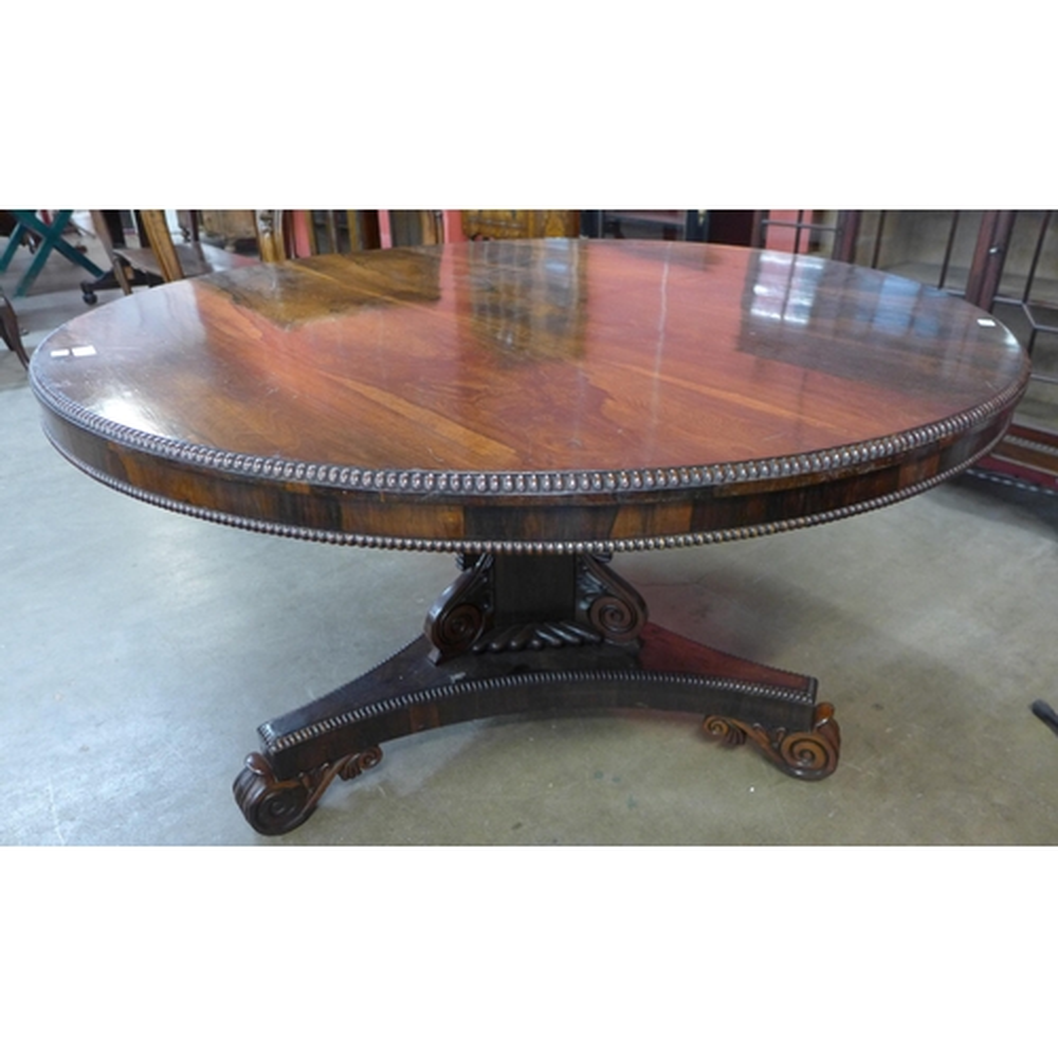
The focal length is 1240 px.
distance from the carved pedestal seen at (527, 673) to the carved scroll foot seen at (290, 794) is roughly 0.3 m
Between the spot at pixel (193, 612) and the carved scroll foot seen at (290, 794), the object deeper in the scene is the spot at pixel (193, 612).
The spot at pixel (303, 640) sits 1.9 m from the camera.
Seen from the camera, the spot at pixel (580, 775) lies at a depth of 1.6 m.
